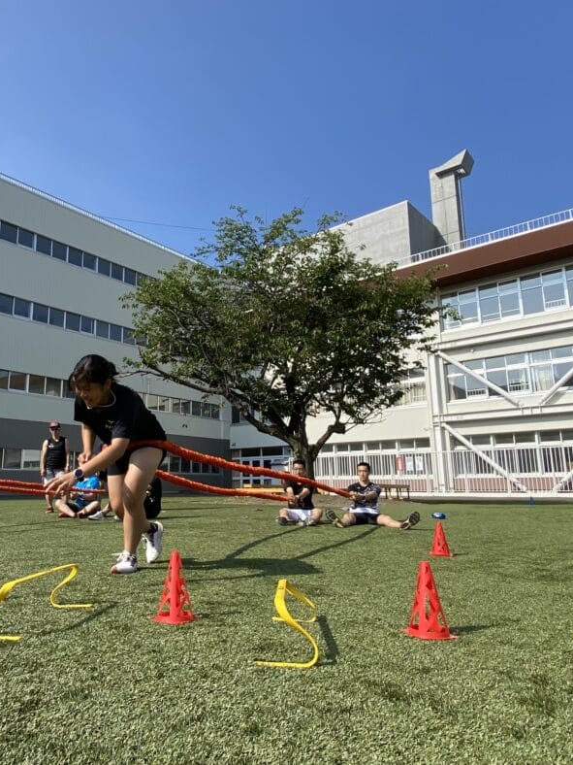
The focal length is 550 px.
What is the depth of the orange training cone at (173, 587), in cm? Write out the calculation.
Opposite edges: (178, 551), (159, 623)
True size ≈ 36.8 cm
Size in the image = √((178 − 159)² + (623 − 551)²) = 74 px
Distance = focal length × true size / size in the image = 550 × 36.8 / 74 = 273.5 cm
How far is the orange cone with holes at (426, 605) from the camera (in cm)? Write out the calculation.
Opposite edges: (420, 561), (447, 640)
True size ≈ 38.1 cm
Size in the image = √((447 − 420)² + (640 − 561)²) = 83 px
Distance = focal length × true size / size in the image = 550 × 38.1 / 83 = 252.5 cm
